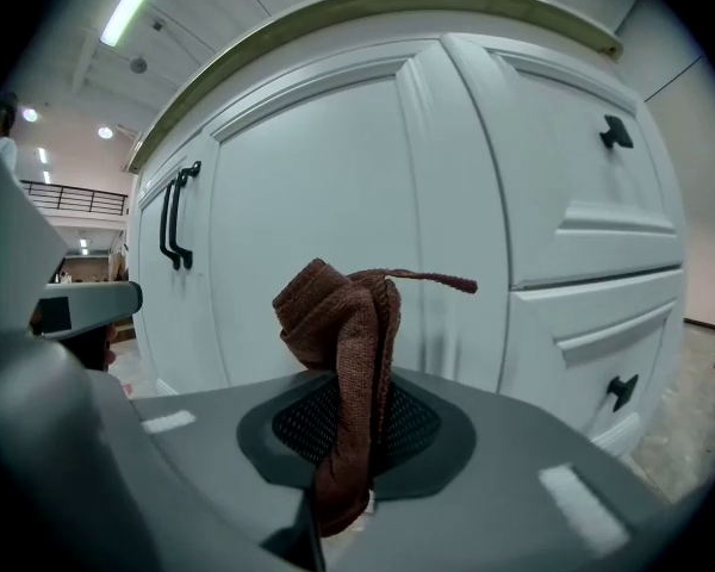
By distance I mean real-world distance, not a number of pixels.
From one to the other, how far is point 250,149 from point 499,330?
243 millimetres

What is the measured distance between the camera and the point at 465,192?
86 millimetres

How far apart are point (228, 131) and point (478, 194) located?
24.6cm

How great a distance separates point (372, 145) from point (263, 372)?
19.6 centimetres

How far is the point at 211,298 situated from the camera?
151 millimetres

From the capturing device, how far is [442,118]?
83 millimetres

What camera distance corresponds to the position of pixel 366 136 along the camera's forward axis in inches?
3.94

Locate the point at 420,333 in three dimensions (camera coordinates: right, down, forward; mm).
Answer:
(38, 29, 104)

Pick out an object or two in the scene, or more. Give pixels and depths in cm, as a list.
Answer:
- cloth (342, 325): 8.4 cm
- sink cabinet (306, 193): 11.6 cm

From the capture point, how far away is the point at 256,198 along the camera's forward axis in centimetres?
12.8

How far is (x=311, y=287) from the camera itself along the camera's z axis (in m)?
0.087

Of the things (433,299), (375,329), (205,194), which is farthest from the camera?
(205,194)

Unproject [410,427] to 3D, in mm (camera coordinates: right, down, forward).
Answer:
(22, 60, 64)

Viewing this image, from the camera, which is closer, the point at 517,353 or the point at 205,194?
the point at 517,353

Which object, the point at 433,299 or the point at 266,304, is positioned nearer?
the point at 433,299

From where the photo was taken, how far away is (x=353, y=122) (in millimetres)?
101

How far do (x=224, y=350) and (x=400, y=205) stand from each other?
0.664 feet

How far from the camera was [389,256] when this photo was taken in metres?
0.105
